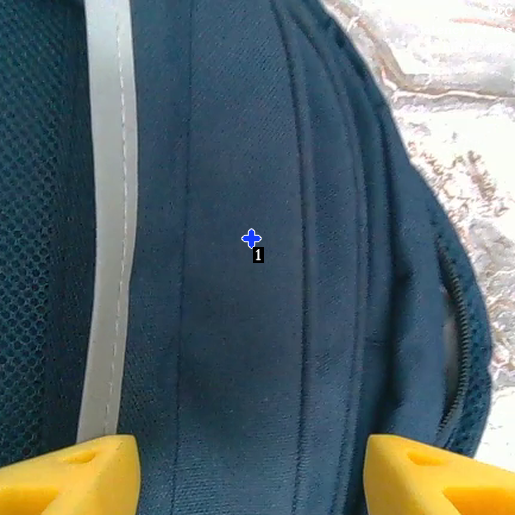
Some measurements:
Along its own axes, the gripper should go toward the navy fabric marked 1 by 0.0cm left and 3.3cm up.
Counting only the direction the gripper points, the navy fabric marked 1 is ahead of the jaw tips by 4.0cm.
